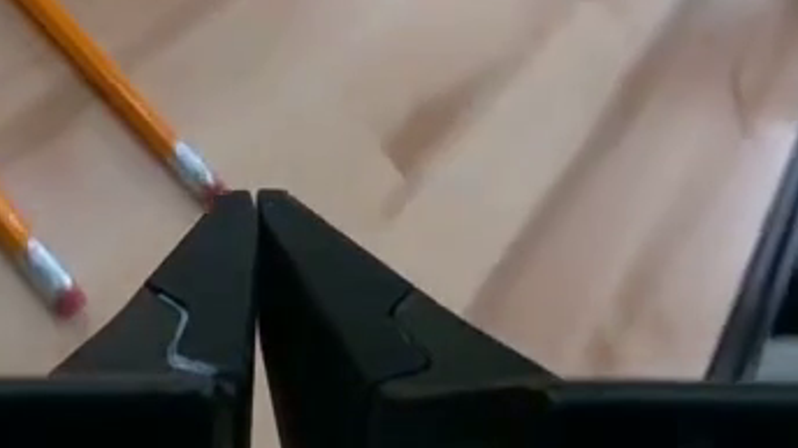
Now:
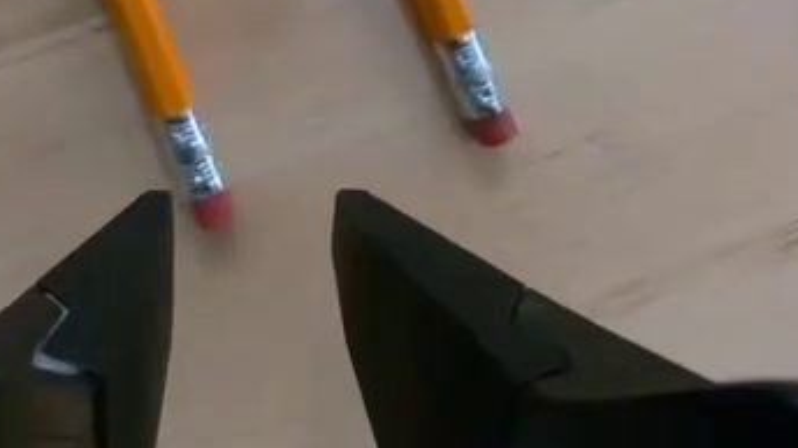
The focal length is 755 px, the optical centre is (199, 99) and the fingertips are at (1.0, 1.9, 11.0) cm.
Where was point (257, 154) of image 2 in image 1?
[86, 259]
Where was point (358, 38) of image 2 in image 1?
[119, 172]
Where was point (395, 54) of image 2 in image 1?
[145, 174]
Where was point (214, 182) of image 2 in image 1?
[66, 282]
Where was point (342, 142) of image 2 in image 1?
[133, 237]
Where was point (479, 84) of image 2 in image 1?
[198, 174]
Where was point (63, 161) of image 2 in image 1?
out of view
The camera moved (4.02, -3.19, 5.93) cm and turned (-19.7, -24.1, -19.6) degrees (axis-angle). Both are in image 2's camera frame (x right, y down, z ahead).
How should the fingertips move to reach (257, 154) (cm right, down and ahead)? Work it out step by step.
In image 1: (86, 259)
Lens distortion: small
With the camera's turn undone = (86, 259) rotated by (19.7, 24.1, 19.6) degrees = (403, 6)
Parallax in y = 6 - 154 = -148 px
Pixels from centre = 6 - 99 = -93 px
Depth = (focal length × move down - pixels from centre × move ahead) / parallax = (755 × (-3.19) - (-93) × 5.93) / (-148) = (-2408.45 - (-551.49)) / (-148) = -1856.96 / (-148) = 12.5 cm
Right of the camera = (x - centre x) × depth / focal length = (257 - 199) × 12.5 / 755 = 1.0 cm
Down from the camera = (y - centre y) × depth / focal length = (154 - 99) × 12.5 / 755 = 0.9 cm
Offset = (right, down, depth) - fingertips = (1.0, 0.9, 12.5) - (1.0, 1.9, 11.0) = (0.0, -1.0, 1.5) cm
Would closing now pinch that exact spot? no
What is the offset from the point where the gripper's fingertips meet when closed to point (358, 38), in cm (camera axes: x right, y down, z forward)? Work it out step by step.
In image 1: (119, 172)
Lens distortion: small
With the camera's turn undone = (119, 172) rotated by (19.7, 24.1, 19.6) degrees = (470, -69)
Parallax in x = 470 - 358 = 112 px
Pixels from centre = 470 - 199 = 271 px
Depth = (focal length × move right - pixels from centre × move ahead) / parallax = (755 × 4.02 - 271 × 5.93) / 112 = (3035.1 - 1607.03) / 112 = 1428.07 / 112 = 12.8 cm
Right of the camera = (x - centre x) × depth / focal length = (358 - 199) × 12.8 / 755 = 2.7 cm
Down from the camera = (y - centre y) × depth / focal length = (38 - 99) × 12.8 / 755 = -1.0 cm
Offset = (right, down, depth) - fingertips = (2.7, -1.0, 12.8) - (1.0, 1.9, 11.0) = (1.7, -2.9, 1.8) cm
Would closing now pinch that exact spot? no
